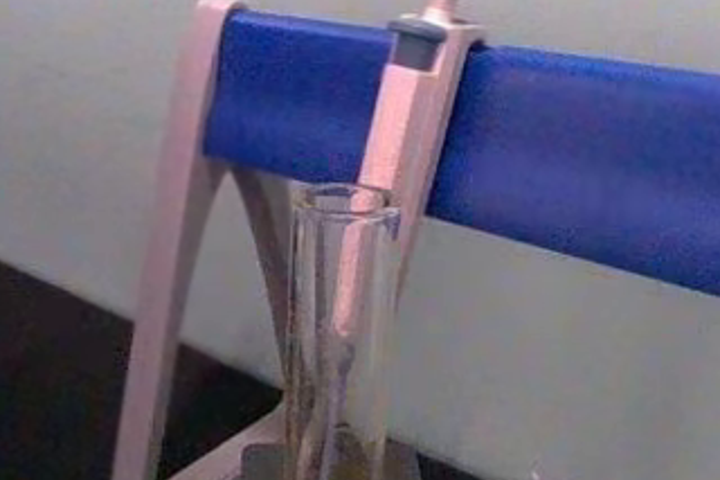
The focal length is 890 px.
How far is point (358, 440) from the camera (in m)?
0.134
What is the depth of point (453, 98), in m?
0.322
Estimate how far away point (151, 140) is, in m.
0.629
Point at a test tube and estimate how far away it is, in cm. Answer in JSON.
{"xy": [345, 224], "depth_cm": 12.5}
